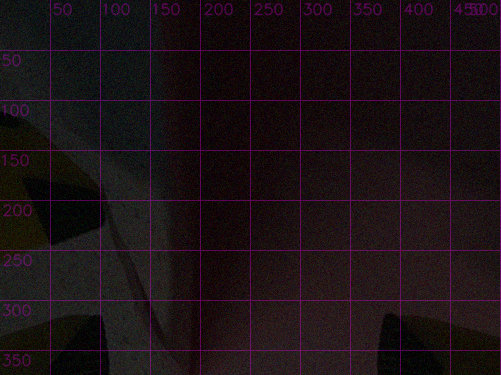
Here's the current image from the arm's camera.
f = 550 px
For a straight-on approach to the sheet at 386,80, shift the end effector 3.0 cm to the right and 3.4 cm up.
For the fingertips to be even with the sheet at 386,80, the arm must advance 3.8 cm.
